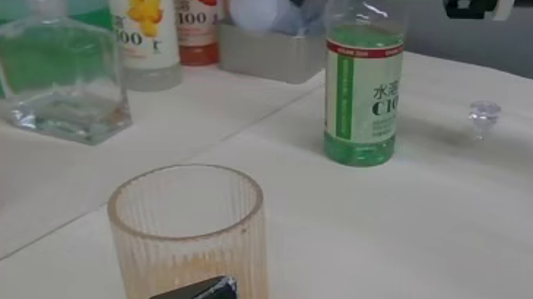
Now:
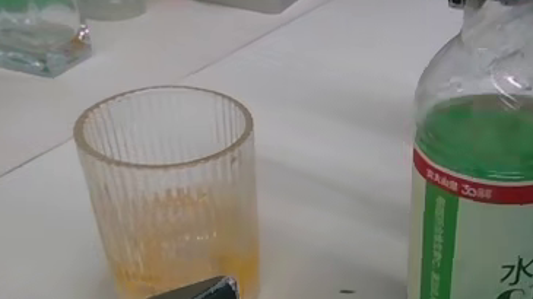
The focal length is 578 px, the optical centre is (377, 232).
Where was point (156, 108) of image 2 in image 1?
[181, 184]
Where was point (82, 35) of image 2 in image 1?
[123, 106]
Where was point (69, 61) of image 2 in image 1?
[110, 130]
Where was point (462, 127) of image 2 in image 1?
moved
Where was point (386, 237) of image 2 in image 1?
out of view
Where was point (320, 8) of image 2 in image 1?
hidden
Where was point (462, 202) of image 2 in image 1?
moved
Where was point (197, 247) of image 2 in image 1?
out of view
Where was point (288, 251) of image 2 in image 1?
out of view
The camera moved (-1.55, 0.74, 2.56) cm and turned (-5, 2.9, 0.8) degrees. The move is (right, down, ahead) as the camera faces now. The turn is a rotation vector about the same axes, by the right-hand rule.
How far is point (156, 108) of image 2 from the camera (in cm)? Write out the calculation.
In image 1: (181, 184)
Lens distortion: small
Corrected for the turn = (181, 184) rotated by (5, -2.9, -0.8) degrees = (144, 134)
Shift in y = 134 - 108 = 26 px
Pixels from centre = 134 - 232 = -98 px
Depth = (focal length * move down - pixels from centre * move ahead) / shift = (578 * 0.74 - (-98) * 2.56) / 26 = (427.72 - (-250.88)) / 26 = 678.6 / 26 = 26.1 cm
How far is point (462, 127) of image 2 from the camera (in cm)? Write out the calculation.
In image 1: it moved, so can't triangulate
Depth by eye ~ 18.2 cm
